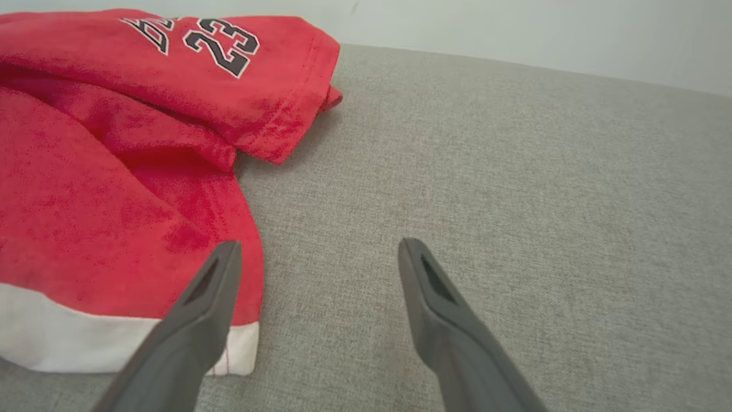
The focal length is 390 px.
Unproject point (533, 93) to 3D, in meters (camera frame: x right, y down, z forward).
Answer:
(0.133, -0.089, 0.329)

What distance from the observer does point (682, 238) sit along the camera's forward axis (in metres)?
0.206

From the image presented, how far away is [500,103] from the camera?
0.303 meters

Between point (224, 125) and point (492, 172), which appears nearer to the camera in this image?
point (224, 125)

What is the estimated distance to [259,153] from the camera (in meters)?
0.196

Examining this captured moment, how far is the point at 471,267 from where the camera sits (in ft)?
0.583

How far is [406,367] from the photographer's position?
142 millimetres

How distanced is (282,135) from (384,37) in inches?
17.00

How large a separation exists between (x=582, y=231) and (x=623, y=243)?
0.019 m

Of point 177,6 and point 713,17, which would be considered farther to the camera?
point 177,6

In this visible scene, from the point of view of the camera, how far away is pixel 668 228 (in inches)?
8.28

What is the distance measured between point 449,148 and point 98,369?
0.210m

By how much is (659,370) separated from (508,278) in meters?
0.064

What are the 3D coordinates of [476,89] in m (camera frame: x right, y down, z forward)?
(0.087, -0.091, 0.323)

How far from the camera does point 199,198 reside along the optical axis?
178 millimetres

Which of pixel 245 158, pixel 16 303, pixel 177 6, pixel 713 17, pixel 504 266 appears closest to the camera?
pixel 16 303

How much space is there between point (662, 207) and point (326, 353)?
0.201 m

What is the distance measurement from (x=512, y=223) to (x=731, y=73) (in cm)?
54.8

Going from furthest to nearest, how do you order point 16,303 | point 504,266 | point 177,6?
1. point 177,6
2. point 504,266
3. point 16,303

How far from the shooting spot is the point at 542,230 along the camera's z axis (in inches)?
7.84

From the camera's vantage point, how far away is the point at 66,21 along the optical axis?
0.167 m

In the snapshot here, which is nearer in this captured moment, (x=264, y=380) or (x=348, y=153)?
(x=264, y=380)

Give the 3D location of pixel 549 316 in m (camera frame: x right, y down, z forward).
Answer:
(0.076, 0.046, 0.163)
